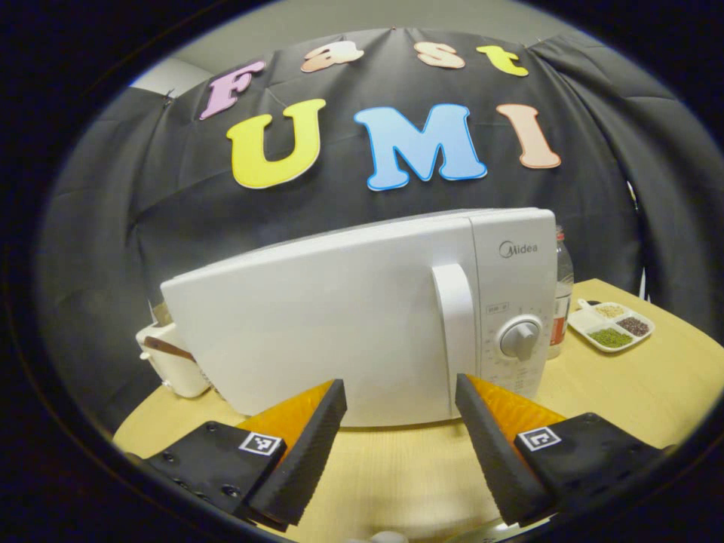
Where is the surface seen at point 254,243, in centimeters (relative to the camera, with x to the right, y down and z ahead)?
(-33.4, -9.8, 68.9)

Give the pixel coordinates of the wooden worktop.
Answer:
(639, 393)

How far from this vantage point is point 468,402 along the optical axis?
4.10 inches

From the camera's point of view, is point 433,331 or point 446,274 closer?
point 446,274

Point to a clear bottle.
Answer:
(561, 291)

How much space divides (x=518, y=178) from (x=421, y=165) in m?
0.334

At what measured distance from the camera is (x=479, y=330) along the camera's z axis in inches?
7.38

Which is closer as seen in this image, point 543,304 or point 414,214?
point 543,304

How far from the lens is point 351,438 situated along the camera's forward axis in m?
0.247

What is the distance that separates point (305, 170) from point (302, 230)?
0.693 feet

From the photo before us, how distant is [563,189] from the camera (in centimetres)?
57.0

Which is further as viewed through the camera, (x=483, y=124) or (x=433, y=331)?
(x=483, y=124)

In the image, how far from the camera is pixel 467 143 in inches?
24.62

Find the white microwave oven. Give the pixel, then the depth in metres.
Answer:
(335, 317), 0.197 metres

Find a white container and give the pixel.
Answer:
[167,366]

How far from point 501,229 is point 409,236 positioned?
72 millimetres

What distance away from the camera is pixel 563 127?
51.2 cm

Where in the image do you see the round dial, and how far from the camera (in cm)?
[519, 338], 17.6 cm

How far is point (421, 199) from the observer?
2.231ft

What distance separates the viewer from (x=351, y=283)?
0.186m

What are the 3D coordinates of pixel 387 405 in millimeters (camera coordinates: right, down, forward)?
(22, 166, 226)

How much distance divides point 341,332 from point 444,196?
0.630 meters
